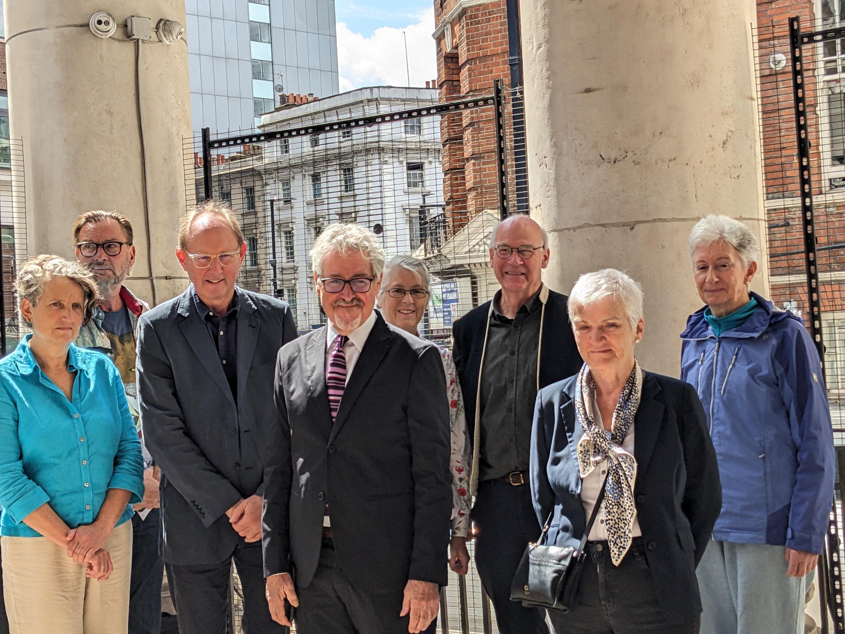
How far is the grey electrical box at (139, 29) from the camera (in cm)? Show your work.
Edge pixels: (126, 28), (152, 28)
Physical size ~ 16.8 cm
Size in pixels = 152 - 126 = 26 px
Focal length ~ 850 px
Distance from the camera = focal length * physical size / size in pixels = 850 * 16.8 / 26 = 549.2 cm
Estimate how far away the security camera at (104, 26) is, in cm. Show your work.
Edge pixels: (88, 24), (116, 24)
Physical size ~ 18.2 cm
Size in pixels = 116 - 88 = 28 px
Distance from the camera = focal length * physical size / size in pixels = 850 * 18.2 / 28 = 552.5 cm
